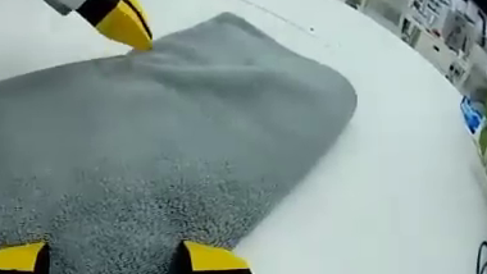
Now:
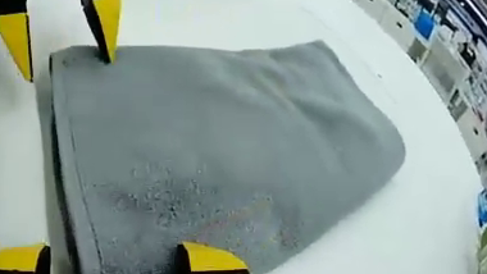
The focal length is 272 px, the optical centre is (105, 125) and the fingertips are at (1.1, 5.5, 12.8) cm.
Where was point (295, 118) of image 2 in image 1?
[208, 95]
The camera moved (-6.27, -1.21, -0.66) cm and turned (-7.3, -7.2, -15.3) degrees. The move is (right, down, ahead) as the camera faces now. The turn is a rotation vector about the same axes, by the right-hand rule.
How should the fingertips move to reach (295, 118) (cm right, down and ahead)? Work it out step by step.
Match in image 1: (208, 95)
Lens distortion: too large to triangulate
Depth ≈ 18.3 cm
Right of the camera ≈ 15.6 cm
Down from the camera ≈ -0.5 cm
From the fingertips = (right, down, depth) − fingertips = (15.6, -0.5, 18.3) − (1.1, 5.5, 12.8) = (14.5, -6.0, 5.5) cm
Would closing now pinch that exact spot? no
